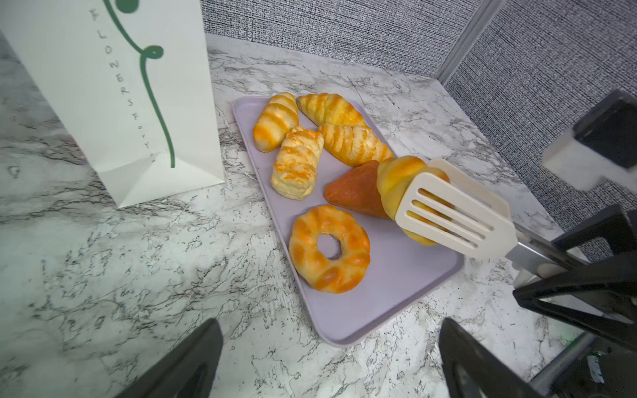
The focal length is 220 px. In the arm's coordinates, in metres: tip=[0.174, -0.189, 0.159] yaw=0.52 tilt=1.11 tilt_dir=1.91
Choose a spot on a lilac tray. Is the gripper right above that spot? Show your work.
Lilac tray: at (408, 268)
Spot straight below the gripper: (272, 355)
Gap right in the image ≈ 0.177 m
Gap up in the image ≈ 0.097 m
Image right, in the arm's axes = (cos(yaw), sin(yaw)) = (cos(0.52), sin(0.52)) = (0.868, 0.497)
Image up, in the arm's axes = (-sin(yaw), cos(yaw)) = (-0.497, 0.868)
Move = gap right × image right + gap up × image up = 0.177 × (0.868, 0.497) + 0.097 × (-0.497, 0.868) = (0.105, 0.172) m
Target = tip + move = (0.174, -0.189) + (0.105, 0.172) = (0.279, -0.017) m
Distance to move = √(0.105² + 0.172²) = 0.202 m
Lined up (within 0.02 m)? 0.202 ≥ 0.02, so no
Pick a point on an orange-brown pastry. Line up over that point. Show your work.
Orange-brown pastry: at (330, 275)
Spot straight below the gripper: (272, 355)
Gap right in the image ≈ 0.050 m
Gap up in the image ≈ 0.068 m
Image right, in the arm's axes = (cos(yaw), sin(yaw)) = (cos(0.52), sin(0.52)) = (0.868, 0.497)
Image up, in the arm's axes = (-sin(yaw), cos(yaw)) = (-0.497, 0.868)
Move = gap right × image right + gap up × image up = 0.050 × (0.868, 0.497) + 0.068 × (-0.497, 0.868) = (0.010, 0.084) m
Target = tip + move = (0.174, -0.189) + (0.010, 0.084) = (0.184, -0.105) m
Distance to move = √(0.010² + 0.084²) = 0.085 m
Lined up before moving (within 0.02 m)? 0.085 ≥ 0.02, so no
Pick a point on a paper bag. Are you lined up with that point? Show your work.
Paper bag: at (113, 58)
Spot straight below the gripper: (272, 355)
Gap right in the image ≈ -0.155 m
Gap up in the image ≈ 0.165 m
Image right, in the arm's axes = (cos(yaw), sin(yaw)) = (cos(0.52), sin(0.52)) = (0.868, 0.497)
Image up, in the arm's axes = (-sin(yaw), cos(yaw)) = (-0.497, 0.868)
Move = gap right × image right + gap up × image up = -0.155 × (0.868, 0.497) + 0.165 × (-0.497, 0.868) = (-0.217, 0.066) m
Target = tip + move = (0.174, -0.189) + (-0.217, 0.066) = (-0.043, -0.123) m
Distance to move = √((-0.217)² + 0.066²) = 0.227 m
Lined up (within 0.02 m)? 0.227 ≥ 0.02, so no
